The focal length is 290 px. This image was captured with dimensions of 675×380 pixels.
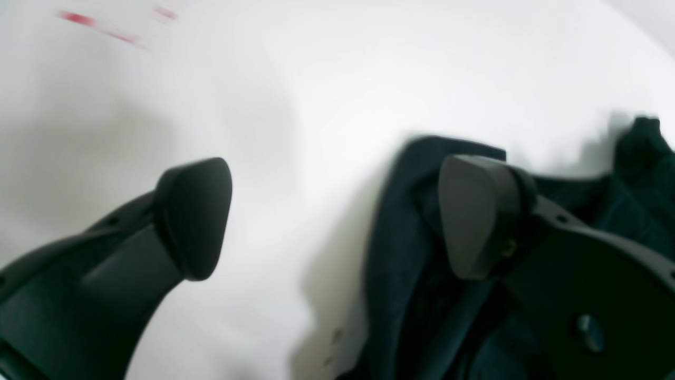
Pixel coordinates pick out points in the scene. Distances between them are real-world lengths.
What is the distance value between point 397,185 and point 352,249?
0.217 feet

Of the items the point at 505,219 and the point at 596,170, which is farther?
the point at 596,170

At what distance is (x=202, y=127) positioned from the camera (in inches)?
9.04

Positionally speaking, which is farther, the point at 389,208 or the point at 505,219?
the point at 389,208

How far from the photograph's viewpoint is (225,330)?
0.625ft

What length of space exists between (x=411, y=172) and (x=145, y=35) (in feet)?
0.846

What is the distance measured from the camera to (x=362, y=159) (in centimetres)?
25.0

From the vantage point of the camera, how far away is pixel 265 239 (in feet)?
0.698

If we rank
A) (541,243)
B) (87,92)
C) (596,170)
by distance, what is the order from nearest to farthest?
(541,243), (87,92), (596,170)

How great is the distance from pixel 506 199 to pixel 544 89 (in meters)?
0.333

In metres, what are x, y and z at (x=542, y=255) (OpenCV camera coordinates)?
(0.046, 0.014, 0.065)

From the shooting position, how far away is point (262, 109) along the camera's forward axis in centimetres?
24.5

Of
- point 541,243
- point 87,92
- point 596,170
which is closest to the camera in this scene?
point 541,243

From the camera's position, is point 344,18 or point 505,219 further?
point 344,18

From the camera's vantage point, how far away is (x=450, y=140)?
265 mm

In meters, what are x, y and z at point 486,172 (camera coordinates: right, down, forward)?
(0.037, -0.005, 0.074)

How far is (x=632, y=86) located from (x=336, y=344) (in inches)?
18.47

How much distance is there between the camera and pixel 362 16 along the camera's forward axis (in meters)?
0.295

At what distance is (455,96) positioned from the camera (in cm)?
29.0

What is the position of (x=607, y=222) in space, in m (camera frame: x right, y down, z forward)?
(0.246, 0.027, 0.263)

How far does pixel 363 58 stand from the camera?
0.281m

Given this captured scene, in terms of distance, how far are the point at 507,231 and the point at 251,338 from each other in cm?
18.2

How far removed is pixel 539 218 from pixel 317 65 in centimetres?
24.8
